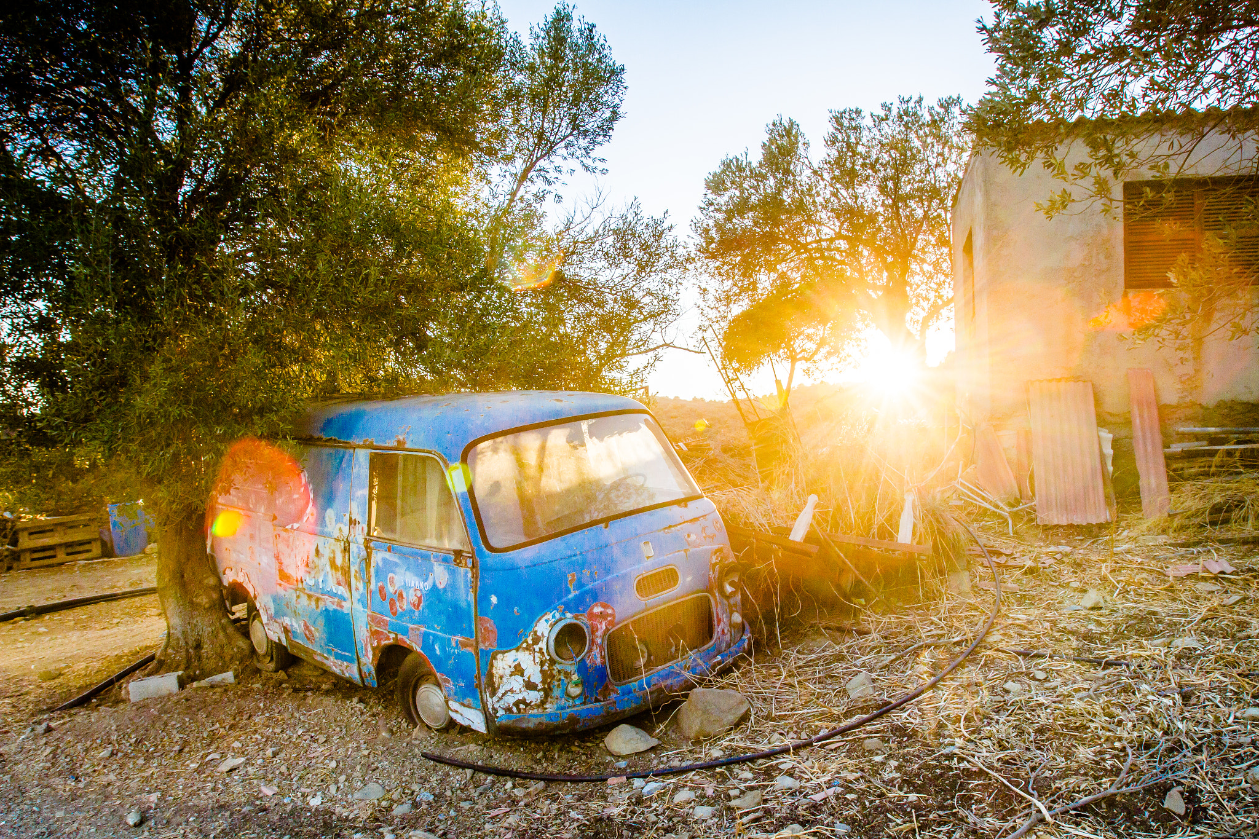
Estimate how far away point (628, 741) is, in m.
3.81
